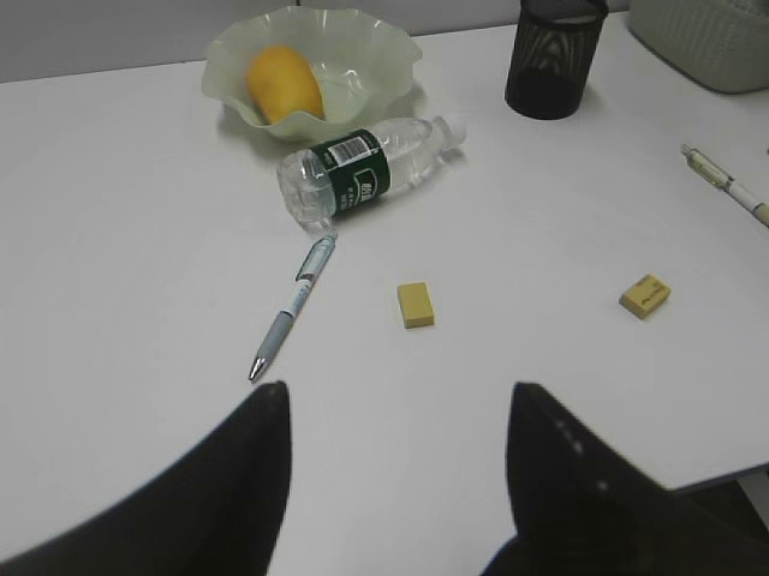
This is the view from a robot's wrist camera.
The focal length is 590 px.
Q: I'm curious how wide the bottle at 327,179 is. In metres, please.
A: It's about 0.054 m across.
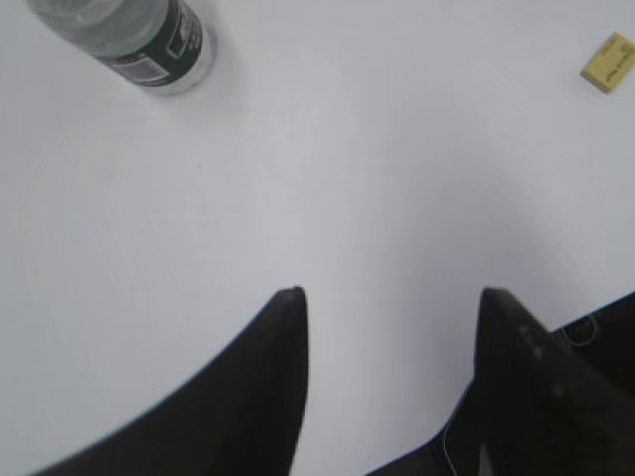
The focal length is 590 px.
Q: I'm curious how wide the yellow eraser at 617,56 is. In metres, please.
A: It's about 0.021 m across.
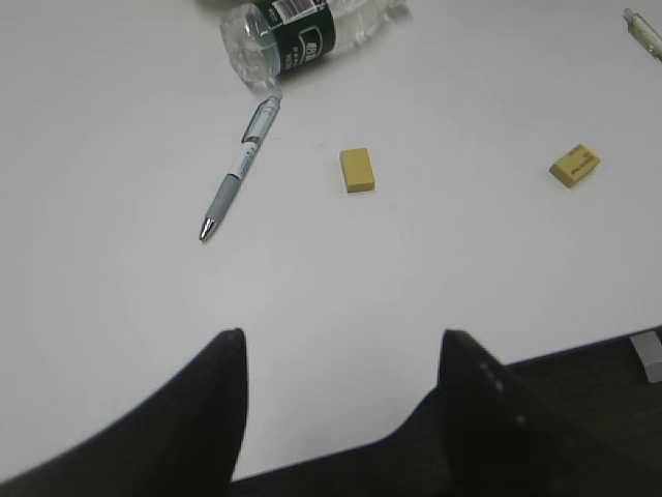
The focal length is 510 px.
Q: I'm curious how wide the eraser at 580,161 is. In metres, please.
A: It's about 0.021 m across.
